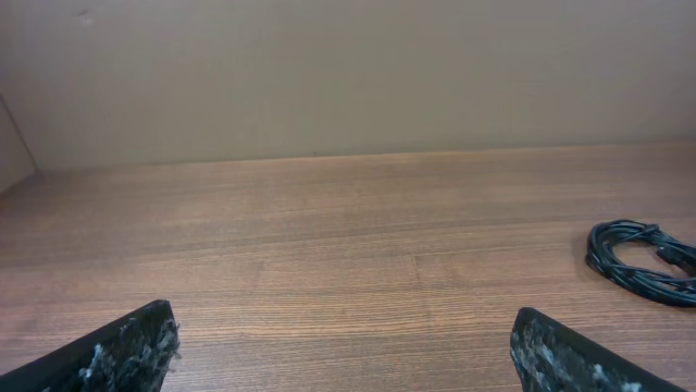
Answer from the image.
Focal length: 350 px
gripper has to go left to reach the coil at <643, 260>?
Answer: No.
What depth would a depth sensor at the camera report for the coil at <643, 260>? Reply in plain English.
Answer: Close to 36.0 centimeters.
